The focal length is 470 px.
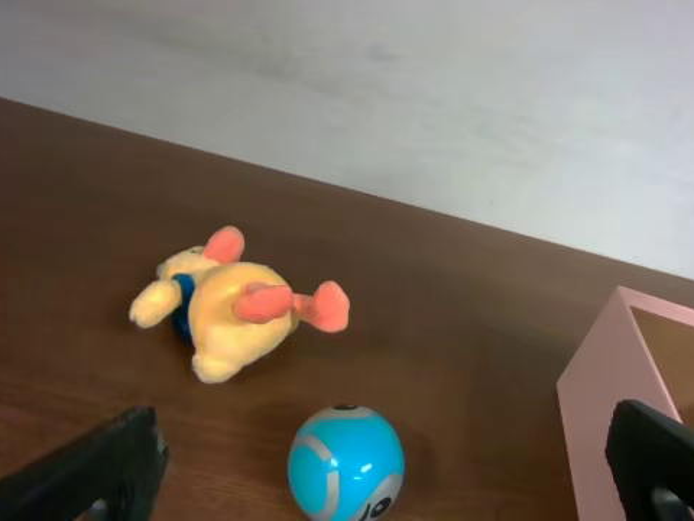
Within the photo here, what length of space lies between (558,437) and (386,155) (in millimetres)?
383

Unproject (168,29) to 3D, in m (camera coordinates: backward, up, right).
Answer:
(-0.548, 0.260, -0.200)

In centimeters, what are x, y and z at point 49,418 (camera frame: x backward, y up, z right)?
(-26.6, -8.5, -15.9)

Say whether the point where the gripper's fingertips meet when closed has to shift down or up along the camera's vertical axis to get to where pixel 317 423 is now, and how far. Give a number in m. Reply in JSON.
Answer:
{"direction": "down", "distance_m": 0.046}

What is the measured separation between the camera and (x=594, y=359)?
0.32m

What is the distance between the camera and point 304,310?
0.30 meters

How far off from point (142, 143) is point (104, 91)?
0.08m

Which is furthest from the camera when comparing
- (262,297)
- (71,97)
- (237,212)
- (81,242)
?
(71,97)

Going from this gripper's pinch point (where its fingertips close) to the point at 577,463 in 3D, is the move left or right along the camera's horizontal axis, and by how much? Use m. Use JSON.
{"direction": "right", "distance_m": 0.142}

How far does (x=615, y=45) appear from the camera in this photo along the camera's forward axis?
491 millimetres

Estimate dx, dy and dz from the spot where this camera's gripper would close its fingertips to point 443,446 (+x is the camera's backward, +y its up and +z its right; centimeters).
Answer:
(-20.3, -8.6, 5.4)

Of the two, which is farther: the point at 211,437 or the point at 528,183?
the point at 528,183

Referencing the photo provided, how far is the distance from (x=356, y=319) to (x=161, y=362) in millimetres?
149

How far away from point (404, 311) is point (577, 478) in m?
0.19

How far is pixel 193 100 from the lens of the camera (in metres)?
0.58

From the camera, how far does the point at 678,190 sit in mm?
560

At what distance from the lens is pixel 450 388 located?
344 millimetres

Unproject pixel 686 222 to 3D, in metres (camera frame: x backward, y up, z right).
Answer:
(-0.579, 0.051, 0.450)

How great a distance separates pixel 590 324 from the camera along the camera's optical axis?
1.500ft

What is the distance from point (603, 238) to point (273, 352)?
0.49 m

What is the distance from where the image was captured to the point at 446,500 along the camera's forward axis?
267 millimetres

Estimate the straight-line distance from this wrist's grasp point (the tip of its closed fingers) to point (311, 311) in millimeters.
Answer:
205

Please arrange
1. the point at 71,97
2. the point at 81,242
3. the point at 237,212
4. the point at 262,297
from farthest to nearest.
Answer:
the point at 71,97 > the point at 237,212 > the point at 81,242 > the point at 262,297

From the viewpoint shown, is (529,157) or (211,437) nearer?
(211,437)

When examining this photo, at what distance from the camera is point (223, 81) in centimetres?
56.9

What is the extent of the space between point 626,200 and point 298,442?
544mm

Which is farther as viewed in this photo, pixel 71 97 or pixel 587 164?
pixel 71 97
